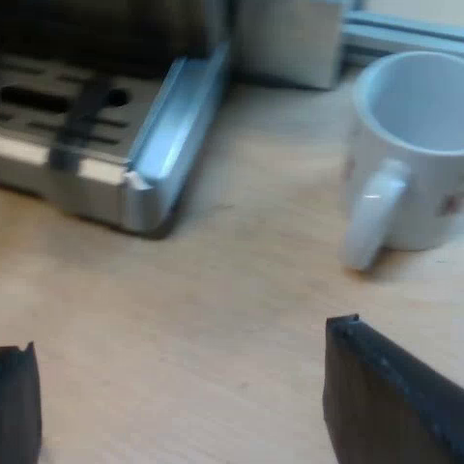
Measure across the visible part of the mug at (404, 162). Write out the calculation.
True size ~ 12.1 cm
Endpoints: (404, 250), (406, 53)
Apparent size = sqrt((406 - 404)**2 + (250 - 53)**2) = 197 px
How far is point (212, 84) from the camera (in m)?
0.426
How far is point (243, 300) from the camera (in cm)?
37.8
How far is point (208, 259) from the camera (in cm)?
39.7
